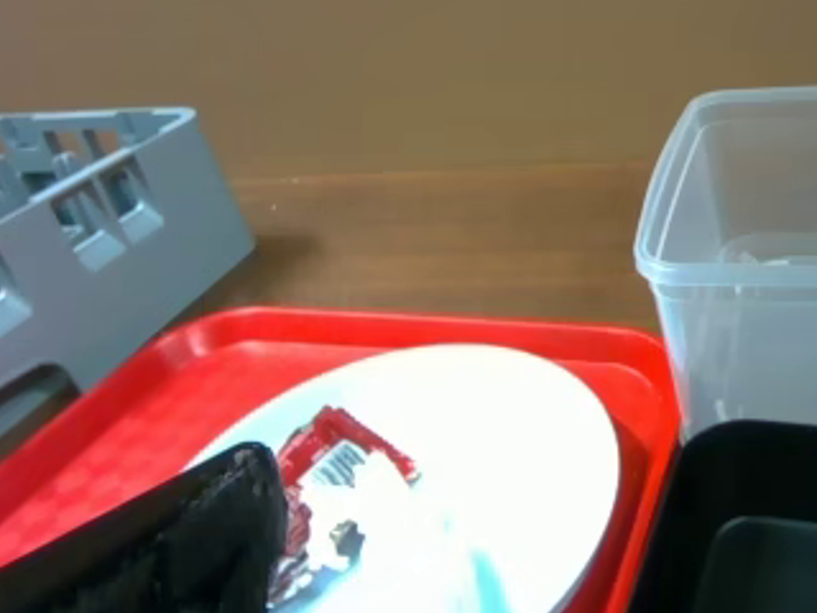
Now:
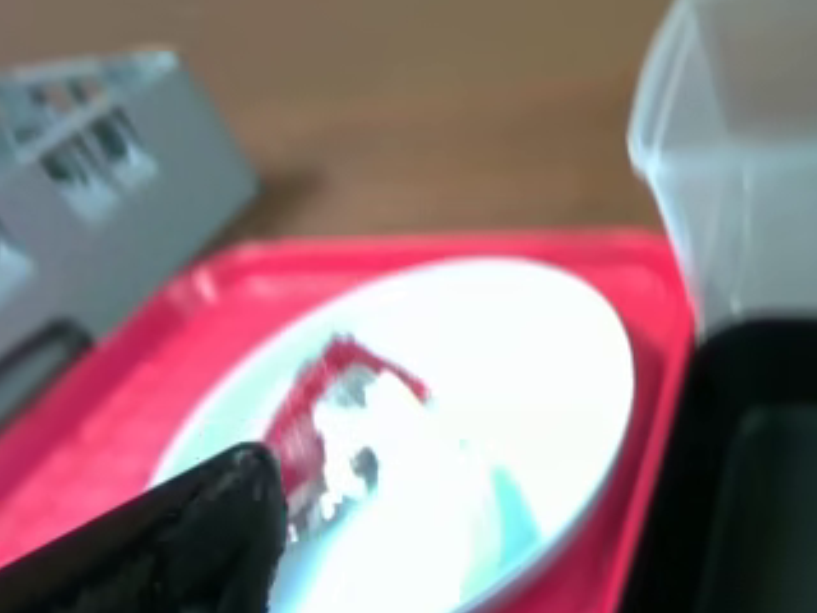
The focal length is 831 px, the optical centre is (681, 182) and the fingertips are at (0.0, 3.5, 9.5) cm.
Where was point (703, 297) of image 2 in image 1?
[691, 401]
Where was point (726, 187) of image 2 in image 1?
[718, 299]
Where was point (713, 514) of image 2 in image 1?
out of view
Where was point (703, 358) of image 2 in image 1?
[688, 455]
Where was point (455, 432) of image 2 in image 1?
[440, 513]
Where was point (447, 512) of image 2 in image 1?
[428, 594]
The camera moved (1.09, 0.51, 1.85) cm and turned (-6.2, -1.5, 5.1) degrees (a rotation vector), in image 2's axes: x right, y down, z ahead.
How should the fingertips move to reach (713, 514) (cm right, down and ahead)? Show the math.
Same point in image 1: out of view, so can't triangulate
Depth by eye ≈ 27.4 cm
Right of the camera = (x - centre x) * depth / focal length = (713 - 681) * 27.4 / 831 = 1.1 cm
Down from the camera = (y - centre y) * depth / focal length = (514 - 182) * 27.4 / 831 = 10.9 cm
Offset = (right, down, depth) - fingertips = (1.1, 10.9, 27.4) - (0.0, 3.5, 9.5) = (1.1, 7.4, 17.9) cm
Between the fingers? no
